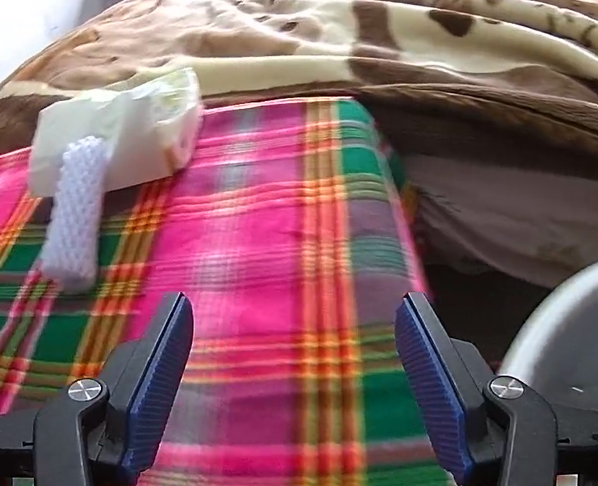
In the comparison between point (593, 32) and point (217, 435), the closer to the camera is point (217, 435).
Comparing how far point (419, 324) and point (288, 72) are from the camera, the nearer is point (419, 324).
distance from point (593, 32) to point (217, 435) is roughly 26.3 inches
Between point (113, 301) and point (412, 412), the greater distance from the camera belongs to point (113, 301).
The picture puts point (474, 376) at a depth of 3.3 inches.
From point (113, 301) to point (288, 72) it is 15.3 inches.
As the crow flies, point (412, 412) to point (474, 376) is 4.3 inches.
